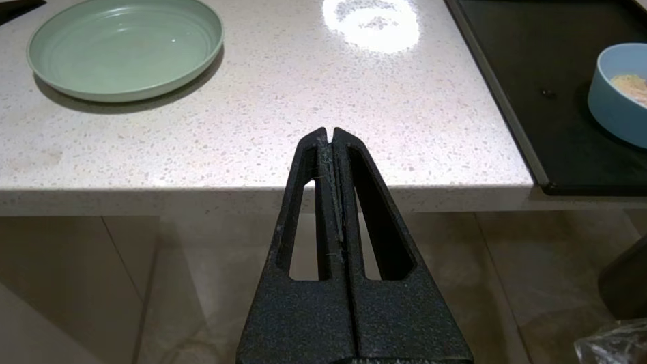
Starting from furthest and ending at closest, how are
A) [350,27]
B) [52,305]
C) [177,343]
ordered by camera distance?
[177,343]
[52,305]
[350,27]

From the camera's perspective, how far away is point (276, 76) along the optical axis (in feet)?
1.543

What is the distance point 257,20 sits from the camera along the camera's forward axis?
541 millimetres

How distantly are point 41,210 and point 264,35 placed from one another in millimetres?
303

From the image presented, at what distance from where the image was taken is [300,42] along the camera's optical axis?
1.692ft

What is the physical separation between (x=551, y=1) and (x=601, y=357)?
2.178 feet

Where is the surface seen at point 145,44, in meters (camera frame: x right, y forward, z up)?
(-0.200, 0.482, 0.154)

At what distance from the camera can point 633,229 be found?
1467 mm

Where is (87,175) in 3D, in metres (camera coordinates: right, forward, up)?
(-0.199, 0.360, 0.005)

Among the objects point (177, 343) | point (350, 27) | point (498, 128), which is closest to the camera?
point (498, 128)

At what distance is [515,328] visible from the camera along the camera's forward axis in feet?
4.020

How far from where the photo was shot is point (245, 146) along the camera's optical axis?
0.397m

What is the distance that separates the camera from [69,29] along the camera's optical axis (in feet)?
1.565

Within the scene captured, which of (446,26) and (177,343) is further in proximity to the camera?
(177,343)

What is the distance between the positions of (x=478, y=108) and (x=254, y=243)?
0.991 m

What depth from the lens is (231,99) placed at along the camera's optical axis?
1.442 feet

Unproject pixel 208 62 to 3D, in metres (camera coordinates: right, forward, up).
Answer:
(-0.118, 0.446, 0.122)

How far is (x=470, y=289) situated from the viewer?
4.240 ft

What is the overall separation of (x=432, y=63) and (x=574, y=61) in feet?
0.540

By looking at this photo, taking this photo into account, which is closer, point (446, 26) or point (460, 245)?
point (446, 26)

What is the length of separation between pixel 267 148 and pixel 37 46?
0.270 meters

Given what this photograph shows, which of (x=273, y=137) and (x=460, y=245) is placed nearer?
(x=273, y=137)

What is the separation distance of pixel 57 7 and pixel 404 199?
487 millimetres
